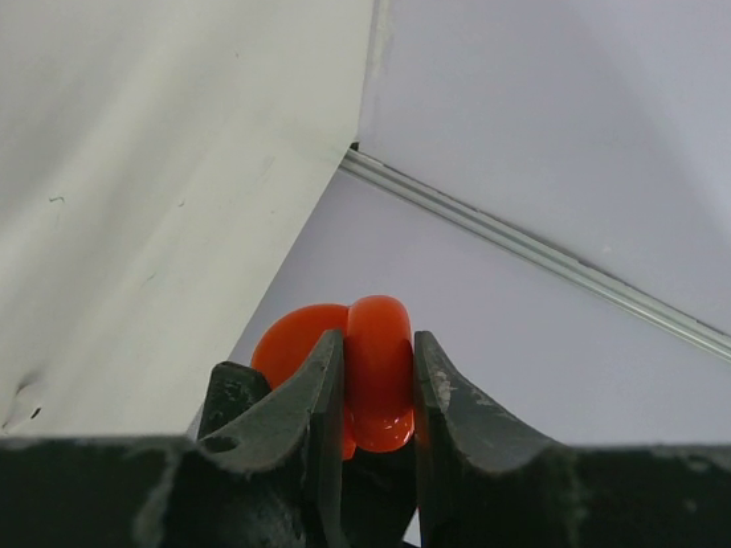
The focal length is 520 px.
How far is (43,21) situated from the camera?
0.192m

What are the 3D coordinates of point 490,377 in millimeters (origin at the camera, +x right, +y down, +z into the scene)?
(196, 163, 802)

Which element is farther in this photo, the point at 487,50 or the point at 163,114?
the point at 487,50

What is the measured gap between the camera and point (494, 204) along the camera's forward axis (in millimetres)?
833

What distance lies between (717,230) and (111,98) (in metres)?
0.694

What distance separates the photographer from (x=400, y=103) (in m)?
0.718

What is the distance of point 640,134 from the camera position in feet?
1.834

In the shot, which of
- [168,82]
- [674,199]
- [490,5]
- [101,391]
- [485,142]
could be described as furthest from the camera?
[485,142]

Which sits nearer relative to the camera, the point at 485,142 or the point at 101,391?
the point at 101,391

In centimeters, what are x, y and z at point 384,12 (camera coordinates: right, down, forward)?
(2.2, -29.8, 58.5)

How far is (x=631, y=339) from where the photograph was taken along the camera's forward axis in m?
0.837

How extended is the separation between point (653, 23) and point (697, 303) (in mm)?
534

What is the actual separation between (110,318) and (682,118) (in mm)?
556

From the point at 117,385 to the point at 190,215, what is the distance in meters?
0.147

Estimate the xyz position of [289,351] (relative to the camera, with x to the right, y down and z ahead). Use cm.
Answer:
(-2.3, 2.4, 16.1)

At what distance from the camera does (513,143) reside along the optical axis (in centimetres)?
67.9

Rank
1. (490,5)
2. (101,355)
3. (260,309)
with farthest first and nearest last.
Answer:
1. (260,309)
2. (490,5)
3. (101,355)

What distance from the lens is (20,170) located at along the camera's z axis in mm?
214

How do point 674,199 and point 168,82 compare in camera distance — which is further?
point 674,199

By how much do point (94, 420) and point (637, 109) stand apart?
23.07 inches

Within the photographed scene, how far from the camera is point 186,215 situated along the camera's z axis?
382 mm

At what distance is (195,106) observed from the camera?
0.321 meters

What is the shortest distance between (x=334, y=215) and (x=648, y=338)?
56.4 cm
